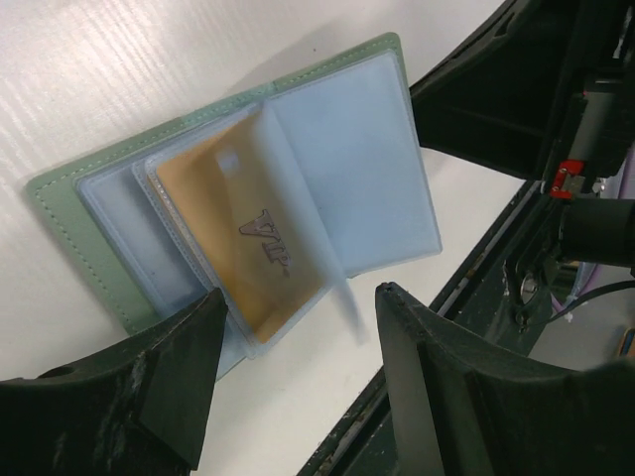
Of the card holder located at (x=109, y=203) and the golden-tan credit card located at (x=248, y=238), nearest the camera position is the card holder.
Of point (x=461, y=83) and point (x=580, y=324), nearest the camera position is point (x=461, y=83).
Of point (x=242, y=297) and point (x=332, y=273), nearest the camera position is point (x=242, y=297).
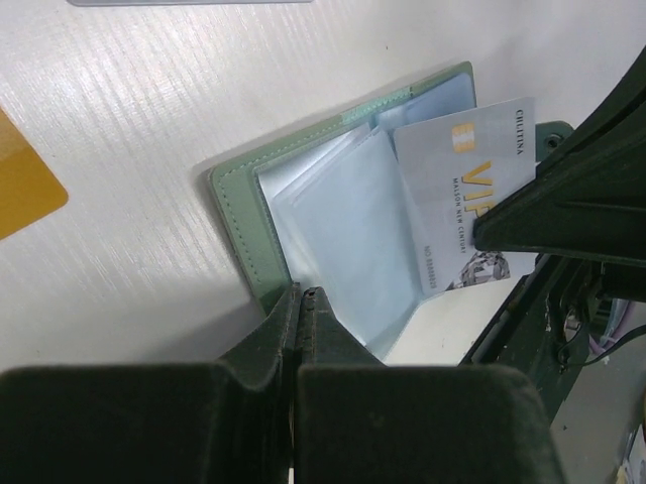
Of the silvery VIP card located at (x=454, y=192) and the holder located at (x=234, y=207), nearest the camera position is the holder.
Of point (x=186, y=223) and point (x=396, y=468), nearest the camera position is point (x=396, y=468).
Of point (x=362, y=39) and point (x=499, y=90), nearest the camera position is point (x=362, y=39).
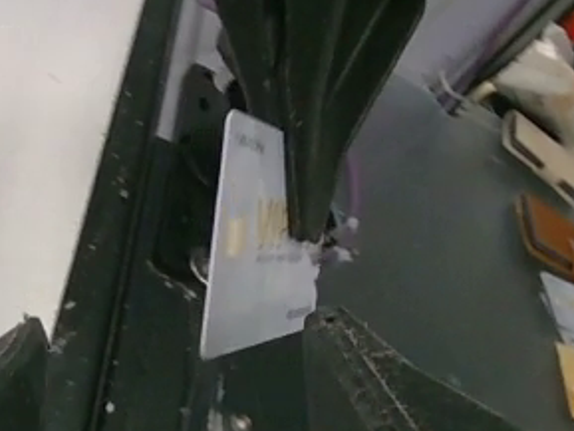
Of point (x=428, y=185) and point (x=336, y=72), nearest the camera position is point (x=336, y=72).
Of point (x=298, y=324) and point (x=110, y=197), nearest the camera position is point (x=298, y=324).
